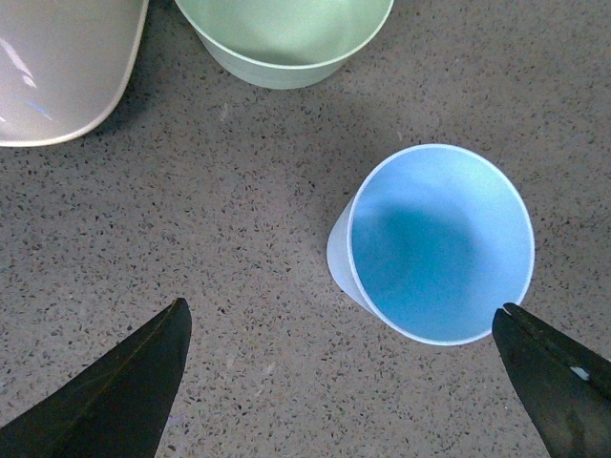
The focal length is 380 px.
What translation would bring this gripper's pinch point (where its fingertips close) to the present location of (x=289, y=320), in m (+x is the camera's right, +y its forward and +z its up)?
(-0.017, 0.111, -0.026)

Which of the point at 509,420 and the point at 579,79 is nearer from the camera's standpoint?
the point at 509,420

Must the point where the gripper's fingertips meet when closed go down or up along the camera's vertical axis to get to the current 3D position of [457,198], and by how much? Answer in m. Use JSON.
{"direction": "up", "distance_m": 0.037}

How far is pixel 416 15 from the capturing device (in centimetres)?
25.6

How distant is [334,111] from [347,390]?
0.541 feet

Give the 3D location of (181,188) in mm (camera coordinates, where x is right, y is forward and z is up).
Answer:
(-69, 212, 26)

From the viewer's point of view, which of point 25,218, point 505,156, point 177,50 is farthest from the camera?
point 505,156

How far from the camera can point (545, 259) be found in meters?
0.245

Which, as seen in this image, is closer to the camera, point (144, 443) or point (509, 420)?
point (144, 443)

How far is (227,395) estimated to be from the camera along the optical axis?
0.201 m

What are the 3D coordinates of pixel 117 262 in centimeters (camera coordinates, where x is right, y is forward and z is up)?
(-9.9, 20.1, -1.5)

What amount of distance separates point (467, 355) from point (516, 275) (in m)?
0.097

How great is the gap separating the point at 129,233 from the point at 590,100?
0.321 meters

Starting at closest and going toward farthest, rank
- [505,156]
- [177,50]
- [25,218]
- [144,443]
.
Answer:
[144,443] < [25,218] < [177,50] < [505,156]

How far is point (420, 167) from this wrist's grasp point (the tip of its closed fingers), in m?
0.087

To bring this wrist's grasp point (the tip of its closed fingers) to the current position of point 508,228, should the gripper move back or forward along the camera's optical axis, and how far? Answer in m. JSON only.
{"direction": "forward", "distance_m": 0.054}

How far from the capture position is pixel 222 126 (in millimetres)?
221

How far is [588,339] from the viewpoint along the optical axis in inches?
9.50

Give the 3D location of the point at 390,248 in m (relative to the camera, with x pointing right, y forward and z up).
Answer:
(0.050, 0.225, -0.008)

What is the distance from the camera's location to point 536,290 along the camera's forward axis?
0.240m

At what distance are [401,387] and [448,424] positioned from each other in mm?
35

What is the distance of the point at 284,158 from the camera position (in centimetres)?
22.4

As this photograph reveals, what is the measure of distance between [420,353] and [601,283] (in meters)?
0.137

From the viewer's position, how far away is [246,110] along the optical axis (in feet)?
0.736

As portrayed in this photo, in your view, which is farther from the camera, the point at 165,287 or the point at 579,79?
the point at 579,79

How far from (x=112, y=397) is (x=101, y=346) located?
0.485 ft

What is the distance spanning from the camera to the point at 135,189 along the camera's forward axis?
0.680ft
